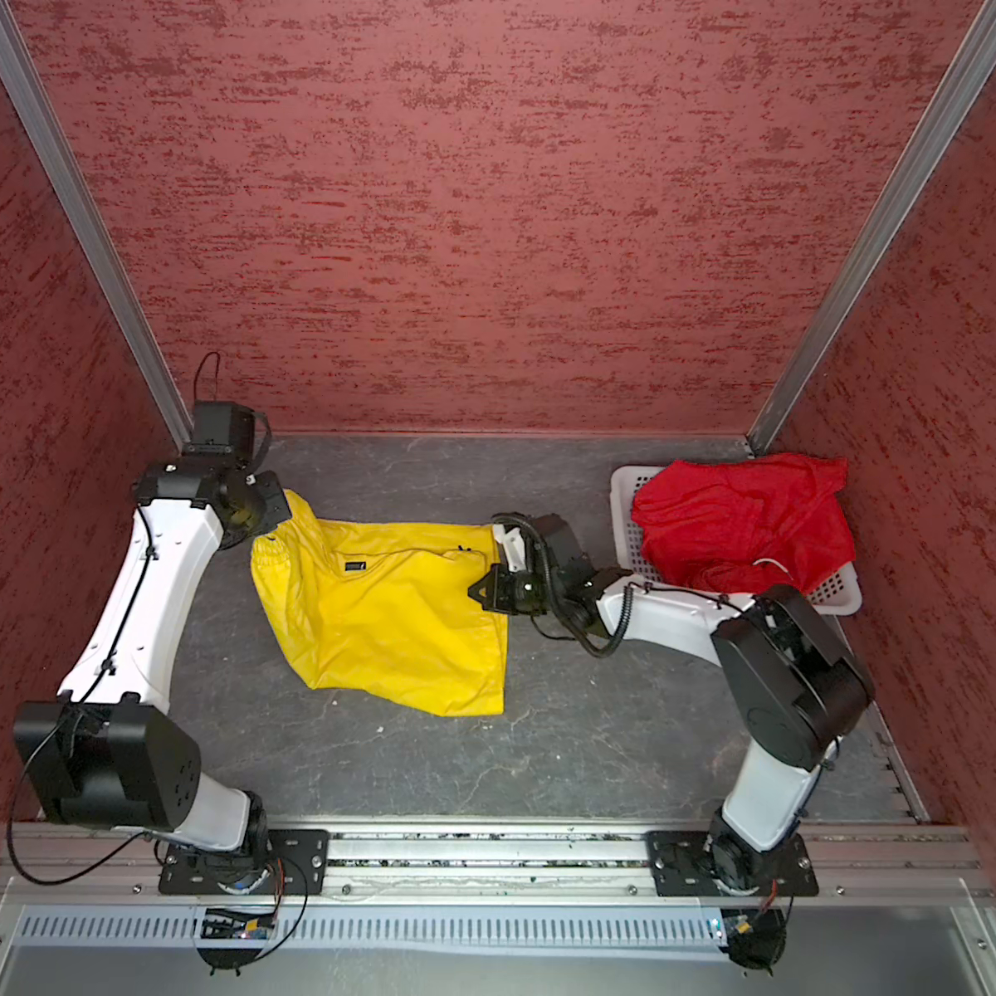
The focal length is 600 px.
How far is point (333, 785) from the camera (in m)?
0.816
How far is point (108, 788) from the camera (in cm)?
44.0
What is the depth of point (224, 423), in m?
0.614
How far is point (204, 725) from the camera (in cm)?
86.2
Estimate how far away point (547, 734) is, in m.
0.862
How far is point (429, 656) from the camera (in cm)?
92.5
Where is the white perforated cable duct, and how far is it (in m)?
(39, 931), 0.709 m
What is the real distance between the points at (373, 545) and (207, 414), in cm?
49.6
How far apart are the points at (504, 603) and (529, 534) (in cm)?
12.6
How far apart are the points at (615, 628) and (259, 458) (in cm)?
44.8
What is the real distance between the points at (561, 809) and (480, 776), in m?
0.113
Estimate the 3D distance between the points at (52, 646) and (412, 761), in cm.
53.8
